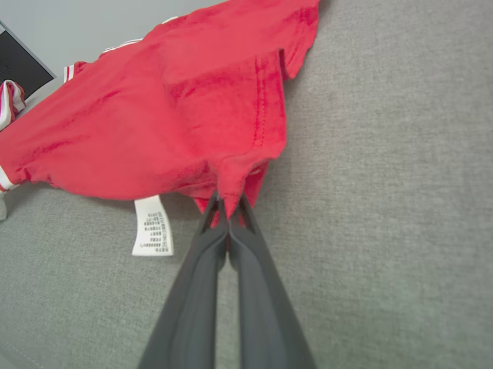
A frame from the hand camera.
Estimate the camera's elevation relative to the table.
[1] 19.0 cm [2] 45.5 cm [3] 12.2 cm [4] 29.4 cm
[3]
